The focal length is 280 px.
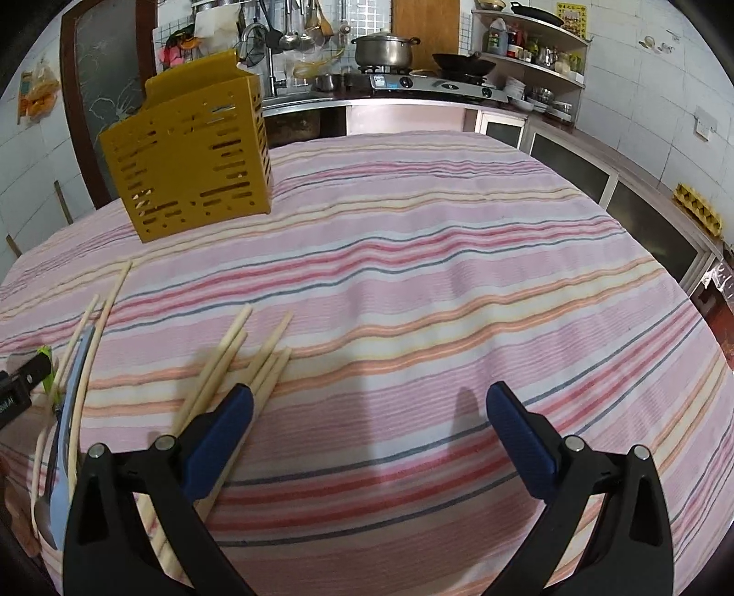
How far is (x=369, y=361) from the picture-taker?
13.9cm

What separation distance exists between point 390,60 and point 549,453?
1273 mm

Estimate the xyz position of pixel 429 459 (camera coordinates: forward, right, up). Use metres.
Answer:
(0.106, 0.026, -0.068)

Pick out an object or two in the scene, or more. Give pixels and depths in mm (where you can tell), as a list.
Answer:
- yellow slotted utensil holder (193, 161): 187 mm
- striped tablecloth (436, 275): 177 mm
- blue spoon (64, 449)

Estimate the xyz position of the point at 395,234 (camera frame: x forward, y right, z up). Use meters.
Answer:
(0.206, 0.020, 0.050)

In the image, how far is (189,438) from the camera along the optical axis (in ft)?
0.220

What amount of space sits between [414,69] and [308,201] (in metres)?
1.551

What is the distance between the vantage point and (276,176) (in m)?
0.287

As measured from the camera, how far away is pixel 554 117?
1.163 meters

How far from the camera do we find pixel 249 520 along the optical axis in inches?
3.28

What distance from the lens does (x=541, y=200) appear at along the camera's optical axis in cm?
25.6

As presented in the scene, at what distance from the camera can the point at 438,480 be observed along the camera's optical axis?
9.9cm

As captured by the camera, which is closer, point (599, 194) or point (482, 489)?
point (482, 489)

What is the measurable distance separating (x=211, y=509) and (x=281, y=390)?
70 mm

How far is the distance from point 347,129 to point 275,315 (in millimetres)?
956

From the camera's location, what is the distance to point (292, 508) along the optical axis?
90mm

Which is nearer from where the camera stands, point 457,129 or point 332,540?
point 332,540

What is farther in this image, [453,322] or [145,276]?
[145,276]
